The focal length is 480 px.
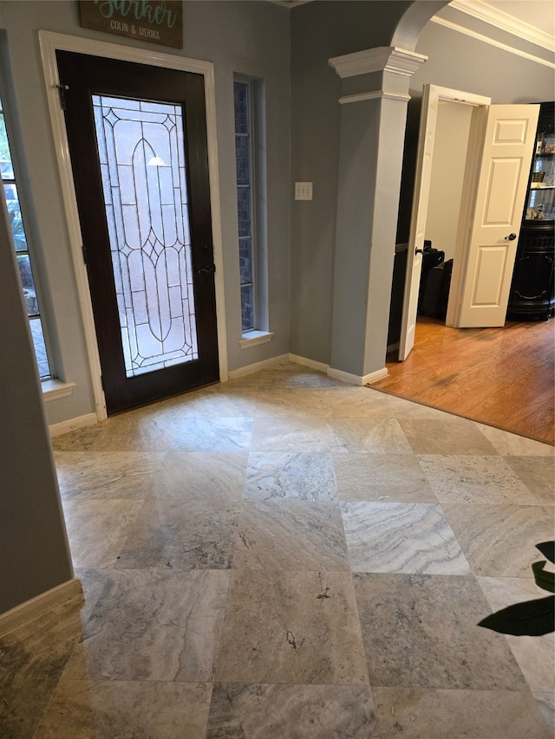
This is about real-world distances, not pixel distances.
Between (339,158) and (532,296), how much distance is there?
307 centimetres

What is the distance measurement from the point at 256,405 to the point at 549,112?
415 cm

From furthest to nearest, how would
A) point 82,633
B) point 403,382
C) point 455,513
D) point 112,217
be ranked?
1. point 403,382
2. point 112,217
3. point 455,513
4. point 82,633

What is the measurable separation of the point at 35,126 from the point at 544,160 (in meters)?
4.72

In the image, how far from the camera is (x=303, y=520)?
2.06 m

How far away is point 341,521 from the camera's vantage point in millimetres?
2045

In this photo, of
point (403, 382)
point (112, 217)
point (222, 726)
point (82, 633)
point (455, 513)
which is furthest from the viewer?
point (403, 382)

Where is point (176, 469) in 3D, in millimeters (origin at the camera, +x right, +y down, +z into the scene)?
(-519, 512, 2443)

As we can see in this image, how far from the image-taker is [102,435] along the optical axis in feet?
9.16

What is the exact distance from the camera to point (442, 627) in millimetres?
1549

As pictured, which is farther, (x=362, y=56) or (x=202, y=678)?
(x=362, y=56)

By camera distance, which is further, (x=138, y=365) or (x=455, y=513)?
(x=138, y=365)

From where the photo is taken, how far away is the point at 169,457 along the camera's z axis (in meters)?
2.56

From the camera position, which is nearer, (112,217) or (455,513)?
(455,513)

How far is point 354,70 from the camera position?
9.62 feet

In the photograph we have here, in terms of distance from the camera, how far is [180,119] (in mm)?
2896

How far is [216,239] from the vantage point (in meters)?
3.22

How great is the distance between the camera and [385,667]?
1.42 meters

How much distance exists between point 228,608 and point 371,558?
579 mm

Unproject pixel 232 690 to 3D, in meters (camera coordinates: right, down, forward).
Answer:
(-0.13, 0.92, 1.36)

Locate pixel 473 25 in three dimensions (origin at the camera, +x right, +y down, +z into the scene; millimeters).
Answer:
(1566, -2744, 3793)

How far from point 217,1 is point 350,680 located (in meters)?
3.50

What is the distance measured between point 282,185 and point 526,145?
2.58 m
